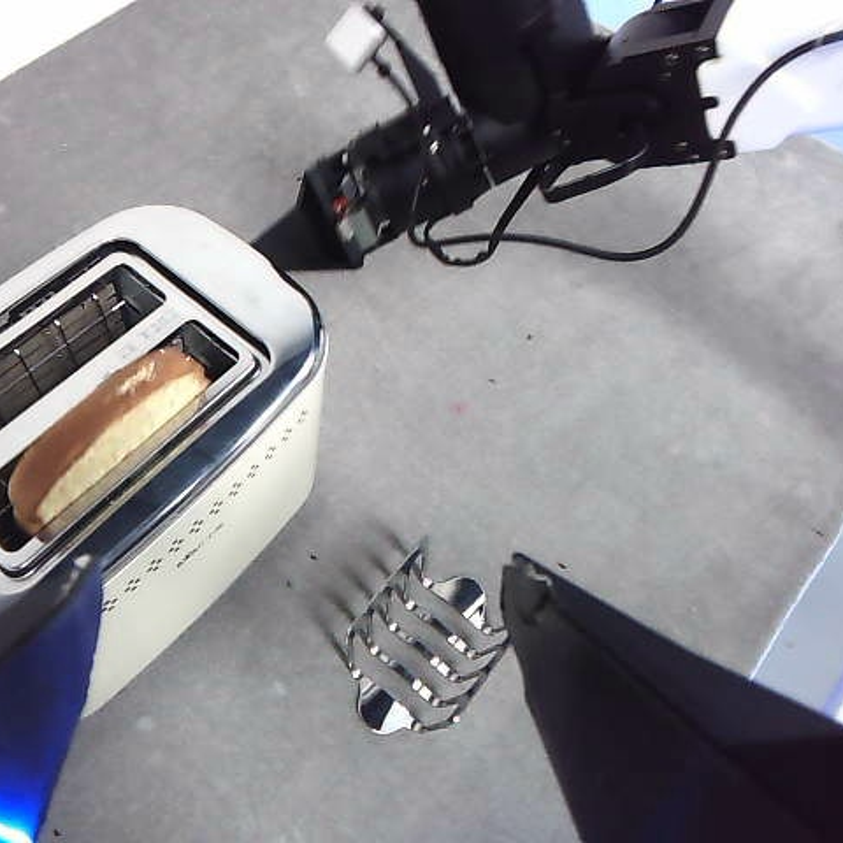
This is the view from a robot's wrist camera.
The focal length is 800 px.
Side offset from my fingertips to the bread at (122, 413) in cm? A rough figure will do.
left 7 cm
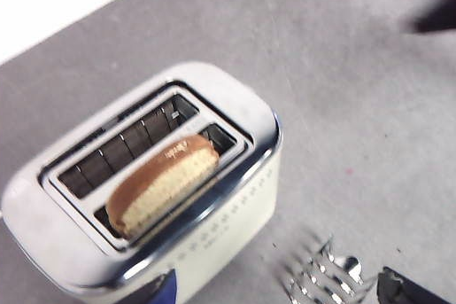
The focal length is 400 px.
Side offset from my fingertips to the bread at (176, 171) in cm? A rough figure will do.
left 8 cm
